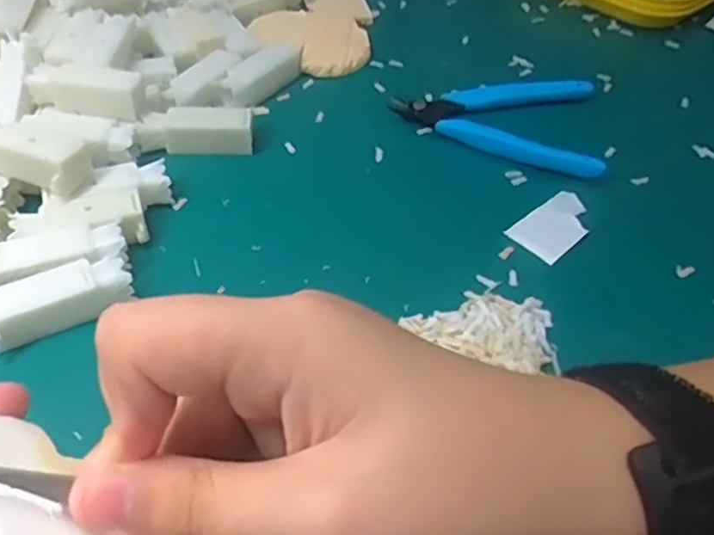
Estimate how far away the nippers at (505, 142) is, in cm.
39.3
